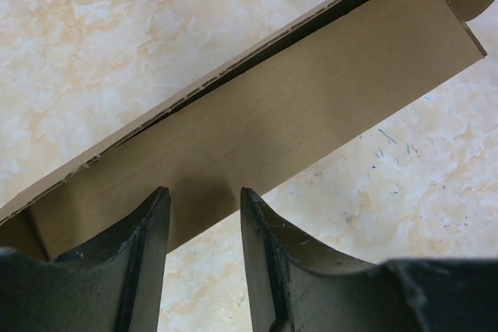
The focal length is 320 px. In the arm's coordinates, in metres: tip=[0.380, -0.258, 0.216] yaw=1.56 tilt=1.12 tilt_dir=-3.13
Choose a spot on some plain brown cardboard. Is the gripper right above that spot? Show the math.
Plain brown cardboard: at (272, 121)
Where the gripper would land: (205, 200)
Gap right in the image ≈ 0.035 m
Gap up in the image ≈ 0.040 m
Image right, in the arm's axes = (cos(yaw), sin(yaw)) = (cos(1.56), sin(1.56)) = (0.011, 1.000)
Image up, in the arm's axes = (-sin(yaw), cos(yaw)) = (-1.000, 0.011)
Move = gap right · image right + gap up · image up = 0.035 · (0.011, 1.000) + 0.040 · (-1.000, 0.011) = (-0.040, 0.035) m
Target = tip + move = (0.380, -0.258) + (-0.040, 0.035) = (0.340, -0.223) m
Length of the move = √((-0.040)² + 0.035²) = 0.053 m
Lined up (within 0.02 m)? 0.053 ≥ 0.02, so no
